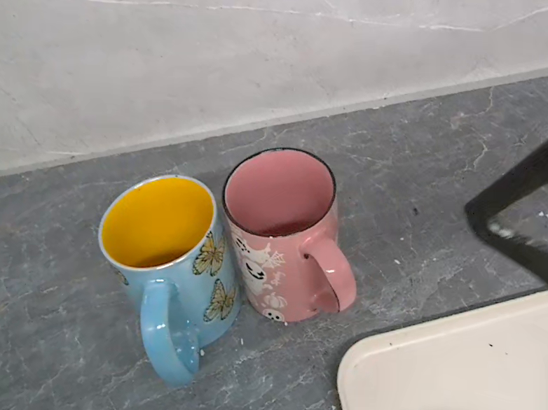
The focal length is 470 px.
Question: To hold on to the part of the cream plastic tray located at (432, 382) with a single half-width crop, which side should I cut away, left or right?
Answer: left

Question: Bucketing x into two bins where bin 0 is the right half, which does the part of the cream plastic tray located at (432, 382) fall in, column 0 or column 1?
Answer: column 0

